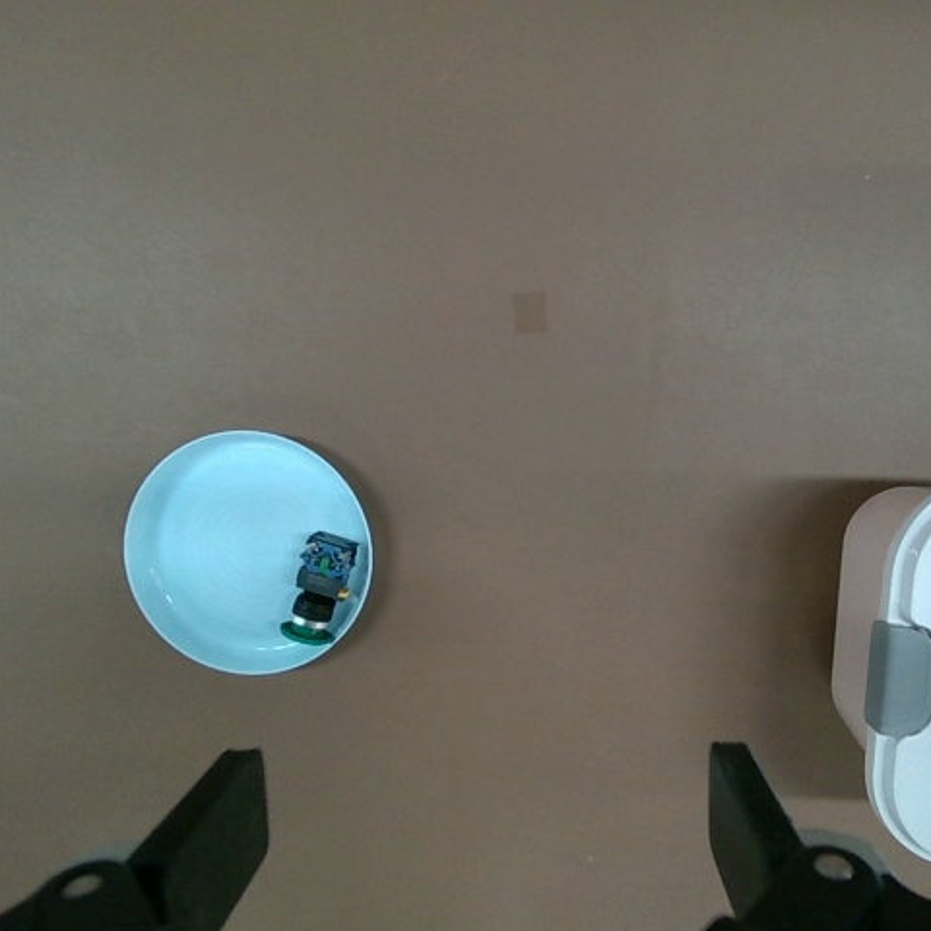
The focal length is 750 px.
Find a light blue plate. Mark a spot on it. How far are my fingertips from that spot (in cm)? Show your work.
Where the fingertips would meet: at (492, 758), depth ≈ 16.4 cm
Light blue plate: at (225, 513), depth ≈ 57.0 cm
Forward = object depth - fingertip depth = 57.0 - 16.4 = 40.6 cm
Right of the fingertips ≈ -22.8 cm
Down from the fingertips ≈ -3.3 cm
Distance = √(forward² + right² + down²) = √(40.6² + (-22.8)² + (-3.3)²) = 46.7 cm
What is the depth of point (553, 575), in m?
0.578
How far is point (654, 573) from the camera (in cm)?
57.8
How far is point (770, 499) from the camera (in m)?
0.572
